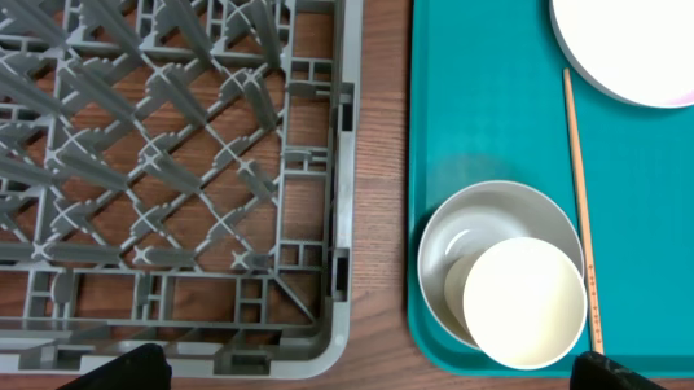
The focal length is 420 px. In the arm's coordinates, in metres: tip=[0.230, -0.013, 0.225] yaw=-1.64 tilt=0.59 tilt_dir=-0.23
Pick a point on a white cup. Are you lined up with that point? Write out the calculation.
White cup: at (515, 290)
Going straight down, the gripper lands at: (342, 313)
Offset right in the picture ≈ 0.102 m
Offset up in the picture ≈ 0.012 m
Picture right, in the arm's axes = (cos(yaw), sin(yaw)) = (cos(-1.64), sin(-1.64)) = (-0.069, -0.998)
Picture up, in the arm's axes = (-sin(yaw), cos(yaw)) = (0.998, -0.069)
Move = offset right · picture right + offset up · picture up = 0.102 · (-0.069, -0.998) + 0.012 · (0.998, -0.069) = (0.005, -0.103) m
New position = tip + move = (0.230, -0.013) + (0.005, -0.103) = (0.235, -0.116) m
Length of the move = √(0.005² + (-0.103)²) = 0.103 m
Lined up (within 0.02 m)? 0.103 ≥ 0.02, so no
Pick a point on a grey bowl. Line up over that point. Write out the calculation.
Grey bowl: at (497, 210)
Going straight down, the gripper lands at: (342, 313)
Offset right in the picture ≈ 0.121 m
Offset up in the picture ≈ 0.071 m
Picture right, in the arm's axes = (cos(yaw), sin(yaw)) = (cos(-1.64), sin(-1.64)) = (-0.069, -0.998)
Picture up, in the arm's axes = (-sin(yaw), cos(yaw)) = (0.998, -0.069)
Move = offset right · picture right + offset up · picture up = 0.121 · (-0.069, -0.998) + 0.071 · (0.998, -0.069) = (0.063, -0.126) m
New position = tip + move = (0.230, -0.013) + (0.063, -0.126) = (0.293, -0.139) m
Length of the move = √(0.063² + (-0.126)²) = 0.141 m
Lined up before the move (within 0.02 m)? 0.141 ≥ 0.02, so no
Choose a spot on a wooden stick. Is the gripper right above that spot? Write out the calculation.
Wooden stick: at (567, 75)
Going straight down, the gripper lands at: (342, 313)
Offset right in the picture ≈ 0.193 m
Offset up in the picture ≈ 0.191 m
Picture right, in the arm's axes = (cos(yaw), sin(yaw)) = (cos(-1.64), sin(-1.64)) = (-0.069, -0.998)
Picture up, in the arm's axes = (-sin(yaw), cos(yaw)) = (0.998, -0.069)
Move = offset right · picture right + offset up · picture up = 0.193 · (-0.069, -0.998) + 0.191 · (0.998, -0.069) = (0.177, -0.206) m
New position = tip + move = (0.230, -0.013) + (0.177, -0.206) = (0.407, -0.219) m
Length of the move = √(0.177² + (-0.206)²) = 0.272 m
Lined up (within 0.02 m)? 0.272 ≥ 0.02, so no
